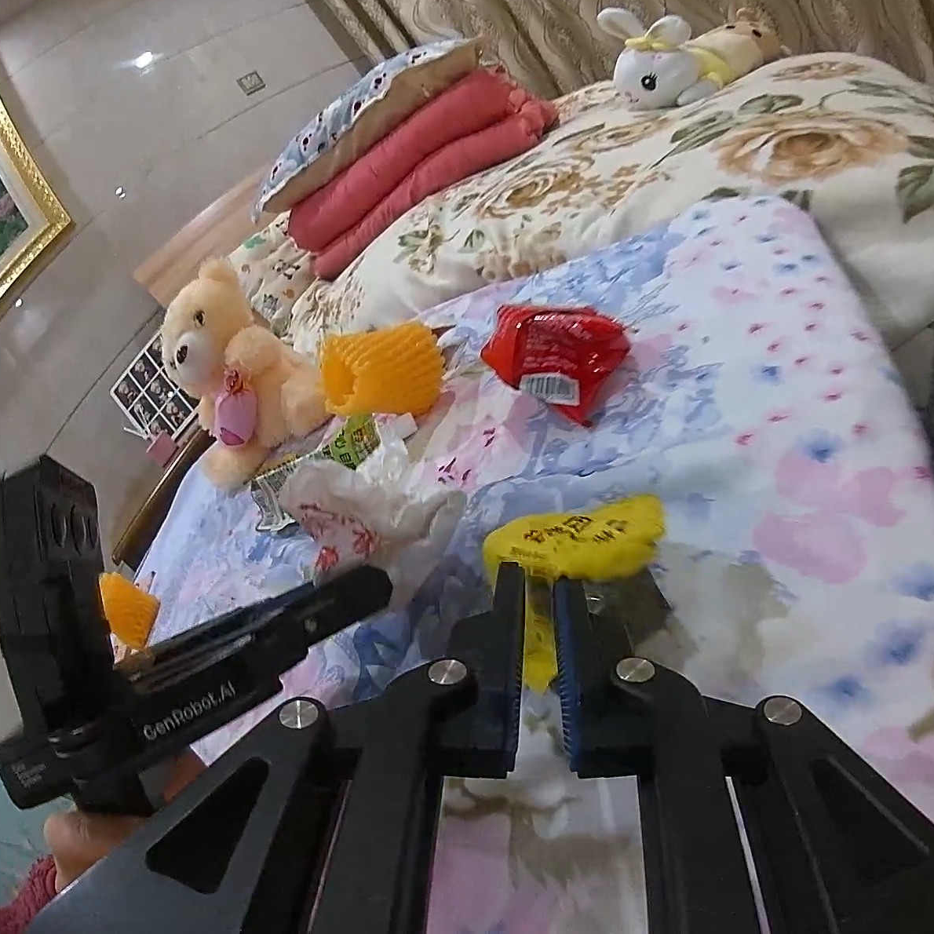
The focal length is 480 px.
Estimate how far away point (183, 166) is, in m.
1.004
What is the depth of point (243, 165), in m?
1.162
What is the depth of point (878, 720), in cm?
8.9
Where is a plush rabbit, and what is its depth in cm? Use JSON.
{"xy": [663, 67], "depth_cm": 52.8}
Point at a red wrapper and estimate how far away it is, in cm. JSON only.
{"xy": [559, 354], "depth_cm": 23.9}
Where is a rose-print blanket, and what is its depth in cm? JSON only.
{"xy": [811, 574], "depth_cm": 13.0}
